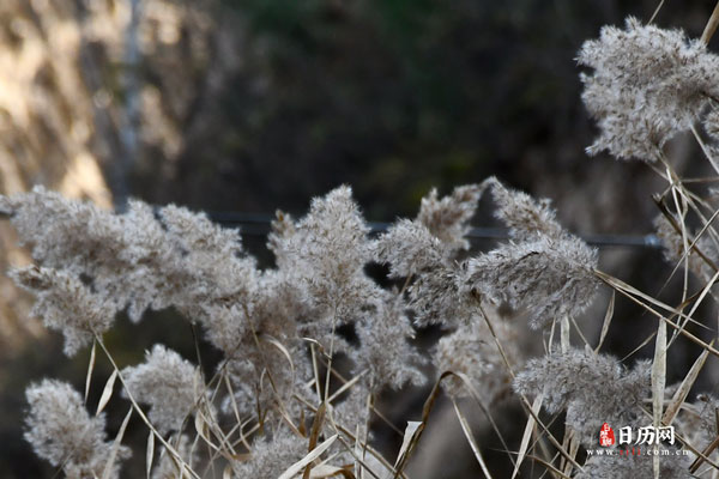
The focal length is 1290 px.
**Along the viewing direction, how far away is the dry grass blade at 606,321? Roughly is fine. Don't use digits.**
Eight feet

